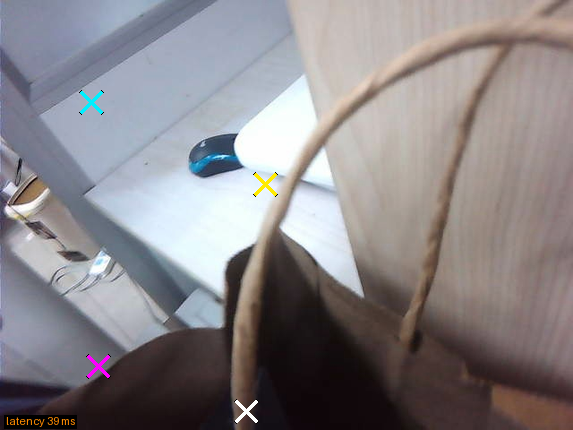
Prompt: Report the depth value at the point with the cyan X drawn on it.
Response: about 58.2 centimeters

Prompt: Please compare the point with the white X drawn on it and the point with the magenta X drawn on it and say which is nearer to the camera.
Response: the point with the white X drawn on it

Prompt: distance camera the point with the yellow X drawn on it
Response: about 51.0 centimeters

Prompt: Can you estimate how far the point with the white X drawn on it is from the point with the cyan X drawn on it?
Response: about 60.1 centimeters

